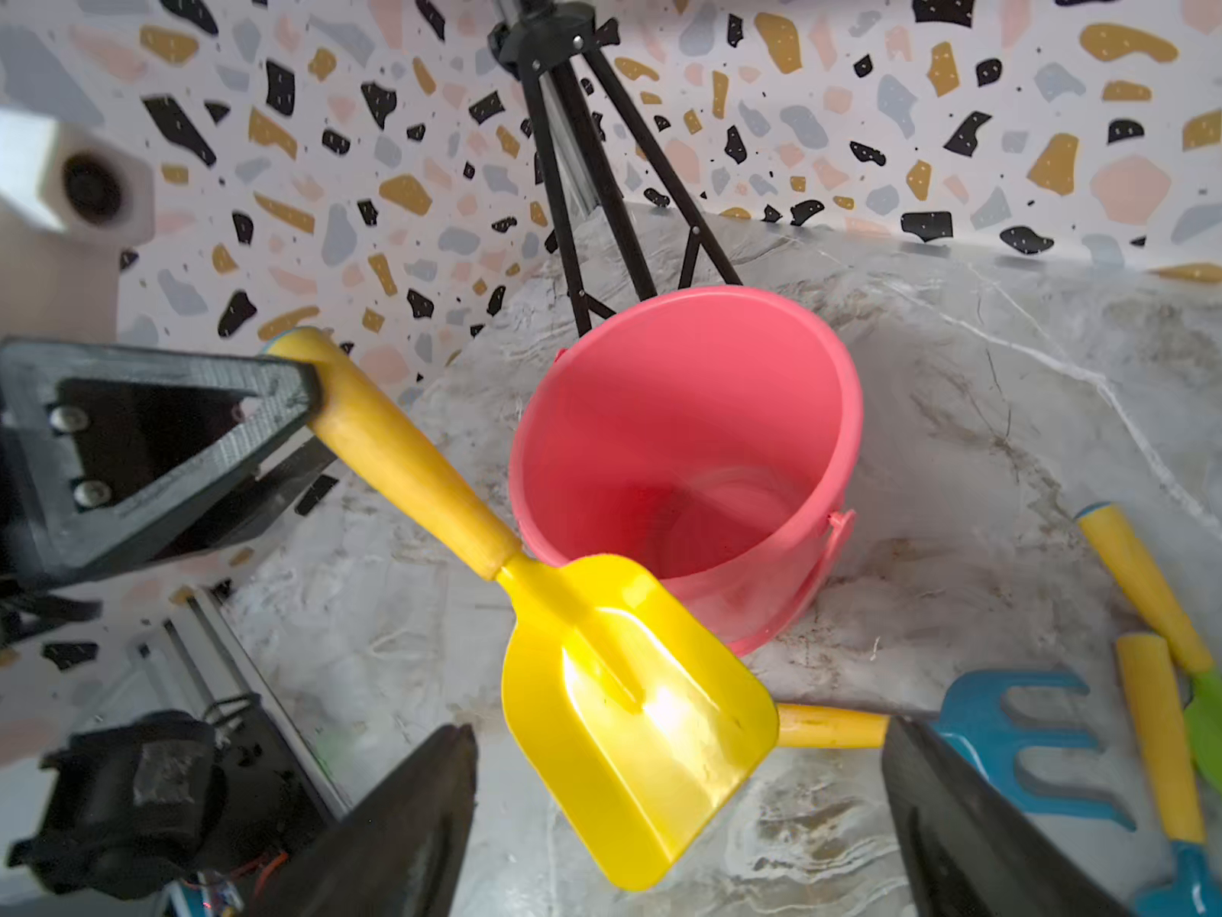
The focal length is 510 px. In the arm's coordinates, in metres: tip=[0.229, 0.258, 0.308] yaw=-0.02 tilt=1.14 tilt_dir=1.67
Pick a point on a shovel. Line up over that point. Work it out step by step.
Shovel: at (641, 717)
Where the gripper would land: (803, 844)
Offset right in the picture ≈ -0.030 m
Offset up in the picture ≈ 0.020 m
Picture right, in the arm's axes = (cos(yaw), sin(yaw)) = (cos(-0.02), sin(-0.02)) = (1.000, -0.020)
Picture up, in the arm's axes = (-sin(yaw), cos(yaw)) = (0.020, 1.000)
Move = offset right × picture right + offset up × picture up = -0.030 × (1.000, -0.020) + 0.020 × (0.020, 1.000) = (-0.030, 0.021) m
Goal = tip + move = (0.229, 0.258) + (-0.030, 0.021) = (0.199, 0.279) m
Length of the move = √((-0.030)² + 0.021²) = 0.037 m
Lined up to begin with (within 0.02 m)? 0.037 ≥ 0.02, so no
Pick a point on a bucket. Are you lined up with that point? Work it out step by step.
Bucket: at (692, 425)
Where the gripper would land: (803, 844)
Offset right in the picture ≈ -0.050 m
Offset up in the picture ≈ 0.265 m
Picture right, in the arm's axes = (cos(yaw), sin(yaw)) = (cos(-0.02), sin(-0.02)) = (1.000, -0.020)
Picture up, in the arm's axes = (-sin(yaw), cos(yaw)) = (0.020, 1.000)
Move = offset right × picture right + offset up × picture up = -0.050 × (1.000, -0.020) + 0.265 × (0.020, 1.000) = (-0.045, 0.266) m
Goal = tip + move = (0.229, 0.258) + (-0.045, 0.266) = (0.184, 0.524) m
Length of the move = √((-0.045)² + 0.266²) = 0.270 m
Lined up (within 0.02 m)? 0.270 ≥ 0.02, so no
